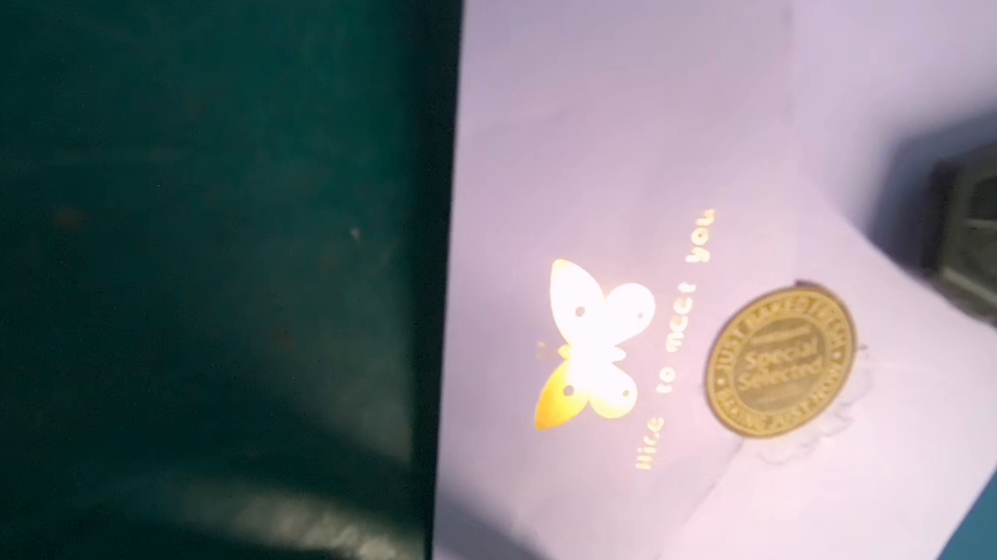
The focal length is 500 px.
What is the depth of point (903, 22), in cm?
6.8
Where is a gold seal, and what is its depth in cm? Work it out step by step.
Pixel: (782, 356)
Opposite edges: (711, 407), (849, 315)
Size in pixels = √((849 - 711)² + (407 - 315)²) = 166 px
Real size ≈ 2.8 cm
Distance from the camera = focal length × real size / size in pixels = 500 × 2.8 / 166 = 8.4 cm
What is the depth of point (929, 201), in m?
0.08
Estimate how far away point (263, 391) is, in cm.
6.5
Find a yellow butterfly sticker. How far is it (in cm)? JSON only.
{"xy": [596, 319], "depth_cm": 8.0}
